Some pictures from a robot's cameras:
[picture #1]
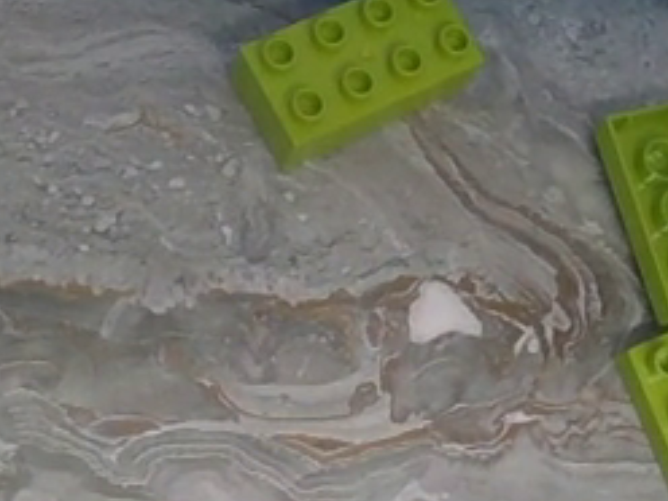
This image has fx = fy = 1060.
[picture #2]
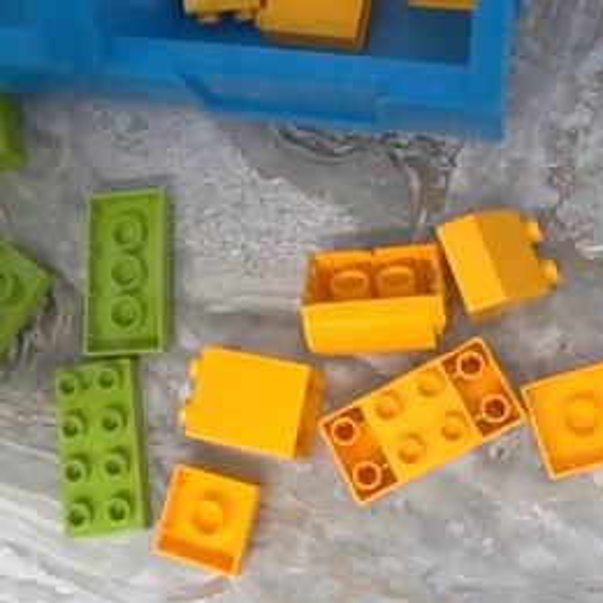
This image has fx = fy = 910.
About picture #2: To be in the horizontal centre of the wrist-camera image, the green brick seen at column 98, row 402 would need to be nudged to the right.
